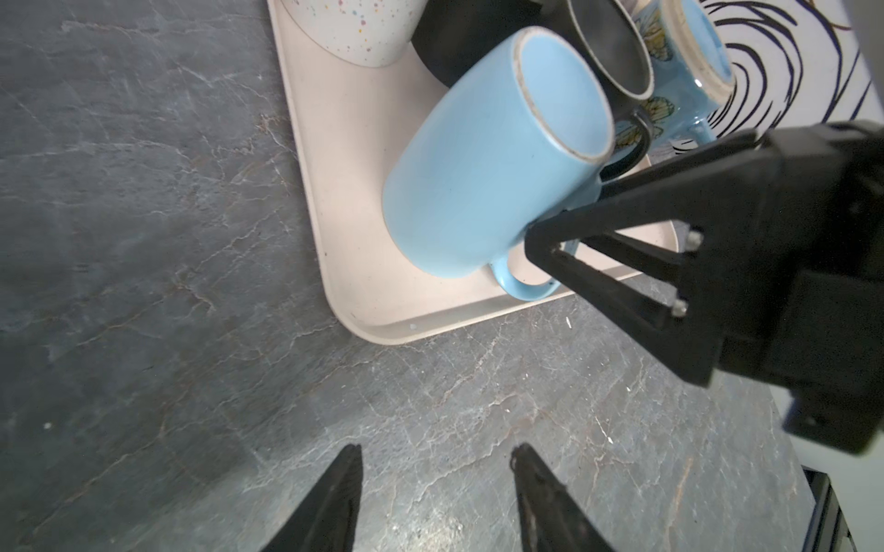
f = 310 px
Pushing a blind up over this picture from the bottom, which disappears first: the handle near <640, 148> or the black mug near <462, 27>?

The handle.

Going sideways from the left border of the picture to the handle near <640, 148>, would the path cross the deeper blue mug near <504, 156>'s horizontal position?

Yes.

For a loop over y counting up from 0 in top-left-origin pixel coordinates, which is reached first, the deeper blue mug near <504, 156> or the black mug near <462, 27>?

The black mug.

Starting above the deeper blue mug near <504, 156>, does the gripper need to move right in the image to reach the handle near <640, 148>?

Yes.

